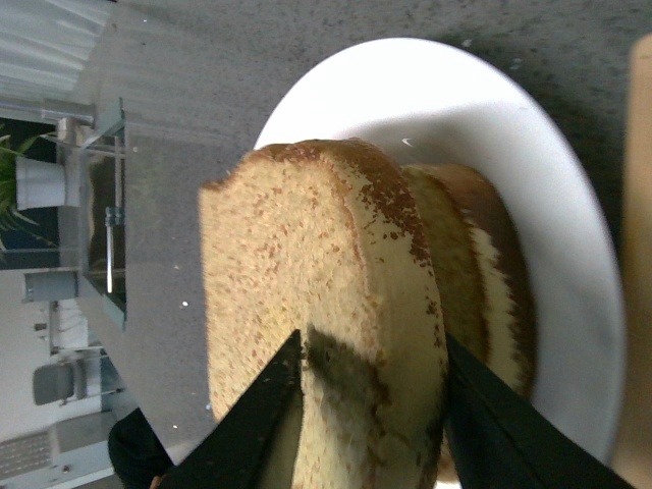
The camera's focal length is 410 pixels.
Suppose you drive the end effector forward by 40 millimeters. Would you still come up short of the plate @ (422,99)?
Yes
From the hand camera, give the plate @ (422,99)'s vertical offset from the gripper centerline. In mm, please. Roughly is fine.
46 millimeters up
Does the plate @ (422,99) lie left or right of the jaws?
Right
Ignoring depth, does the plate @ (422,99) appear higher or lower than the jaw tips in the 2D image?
Higher
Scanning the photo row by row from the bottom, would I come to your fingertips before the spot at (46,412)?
No
